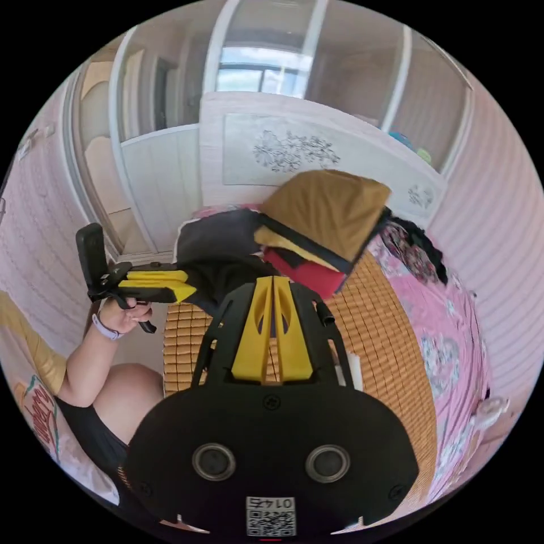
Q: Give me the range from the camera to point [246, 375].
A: About 5.8cm.
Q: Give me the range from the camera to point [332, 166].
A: About 65.6cm.
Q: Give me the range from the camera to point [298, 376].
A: About 5.8cm.
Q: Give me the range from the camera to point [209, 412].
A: About 3.9cm.
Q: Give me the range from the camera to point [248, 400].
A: About 4.4cm.
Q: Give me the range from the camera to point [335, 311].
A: About 44.0cm.
